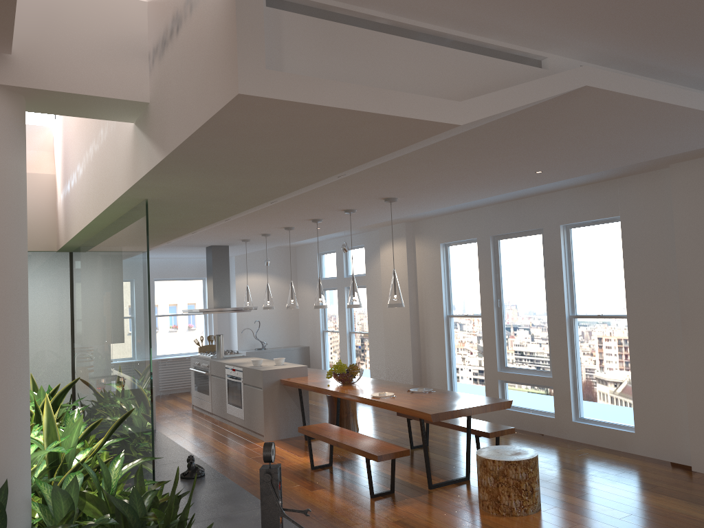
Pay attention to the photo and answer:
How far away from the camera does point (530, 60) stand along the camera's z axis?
9.04 ft

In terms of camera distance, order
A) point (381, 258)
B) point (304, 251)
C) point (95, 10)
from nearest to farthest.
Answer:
point (95, 10)
point (381, 258)
point (304, 251)

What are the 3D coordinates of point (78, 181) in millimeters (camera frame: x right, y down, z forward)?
(-2206, -663, 4922)

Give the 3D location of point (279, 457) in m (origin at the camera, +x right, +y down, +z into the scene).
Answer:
(-0.76, 2.03, 6.40)

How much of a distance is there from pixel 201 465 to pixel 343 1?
3820 millimetres

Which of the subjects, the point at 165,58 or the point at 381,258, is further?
the point at 381,258

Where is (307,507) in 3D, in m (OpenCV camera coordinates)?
(-0.35, 1.93, 4.83)

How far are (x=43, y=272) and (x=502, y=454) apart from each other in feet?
16.3

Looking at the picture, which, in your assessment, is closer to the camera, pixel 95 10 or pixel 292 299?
pixel 95 10

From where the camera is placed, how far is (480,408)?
5.03 m

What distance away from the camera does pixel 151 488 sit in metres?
3.07

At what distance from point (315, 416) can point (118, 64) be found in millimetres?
6590

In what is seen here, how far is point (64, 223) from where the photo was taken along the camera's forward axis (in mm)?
5782

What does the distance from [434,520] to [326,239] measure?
23.1 feet

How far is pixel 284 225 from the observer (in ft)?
23.7

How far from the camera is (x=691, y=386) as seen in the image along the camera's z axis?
17.5ft

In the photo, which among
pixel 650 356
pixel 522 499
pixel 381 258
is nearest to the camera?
pixel 522 499

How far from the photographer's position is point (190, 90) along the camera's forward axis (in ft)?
7.41

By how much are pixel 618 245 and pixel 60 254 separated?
5.85 m

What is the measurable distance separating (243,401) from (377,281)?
3107 millimetres

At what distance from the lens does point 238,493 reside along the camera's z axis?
4057 mm

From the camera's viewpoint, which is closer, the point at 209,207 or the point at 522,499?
the point at 209,207

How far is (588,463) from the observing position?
225 inches
